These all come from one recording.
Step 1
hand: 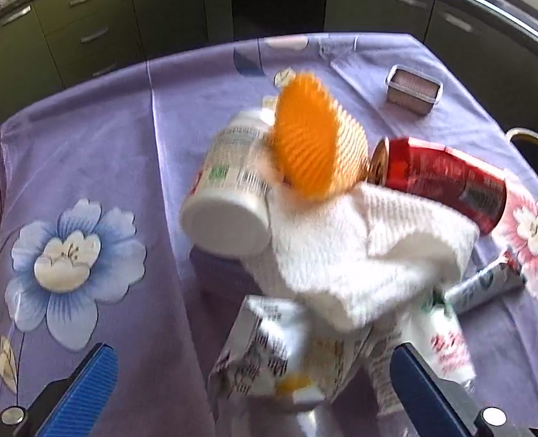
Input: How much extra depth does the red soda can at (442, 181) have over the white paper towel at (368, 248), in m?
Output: Looks like 0.043 meters.
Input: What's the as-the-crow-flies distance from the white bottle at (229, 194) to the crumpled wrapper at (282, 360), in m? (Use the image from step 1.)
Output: Just about 0.074 meters.
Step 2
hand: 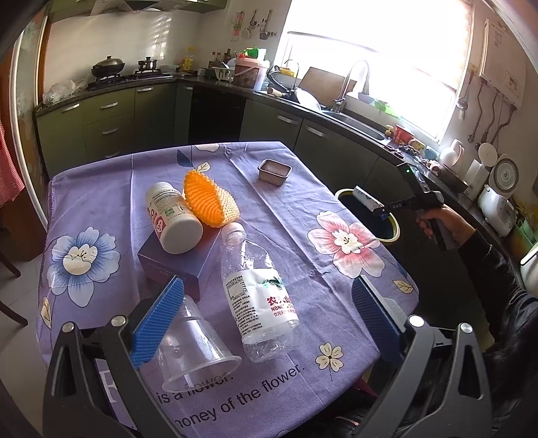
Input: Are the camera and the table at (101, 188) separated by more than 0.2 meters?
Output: yes
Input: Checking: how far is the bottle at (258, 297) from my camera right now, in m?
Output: Roughly 0.191 meters.
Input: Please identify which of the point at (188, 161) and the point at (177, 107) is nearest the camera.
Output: That's the point at (188, 161).
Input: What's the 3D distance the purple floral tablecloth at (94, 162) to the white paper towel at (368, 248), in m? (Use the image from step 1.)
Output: I'd say 0.279 meters.
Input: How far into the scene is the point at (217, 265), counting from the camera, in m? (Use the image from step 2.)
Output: The depth is 0.272 meters.
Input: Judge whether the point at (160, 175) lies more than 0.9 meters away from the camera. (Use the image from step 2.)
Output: no
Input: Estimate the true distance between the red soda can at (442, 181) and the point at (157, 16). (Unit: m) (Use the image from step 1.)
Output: They're about 1.763 meters apart.
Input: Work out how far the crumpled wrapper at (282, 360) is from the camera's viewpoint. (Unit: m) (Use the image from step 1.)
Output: Somewhere near 0.119 meters.
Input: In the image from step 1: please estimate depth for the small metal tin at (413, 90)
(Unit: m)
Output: Its depth is about 0.376 meters.
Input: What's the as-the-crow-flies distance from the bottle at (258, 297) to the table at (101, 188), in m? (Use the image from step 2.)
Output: 0.378 meters
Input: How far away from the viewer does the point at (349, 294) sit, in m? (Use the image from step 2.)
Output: Around 0.280 meters.
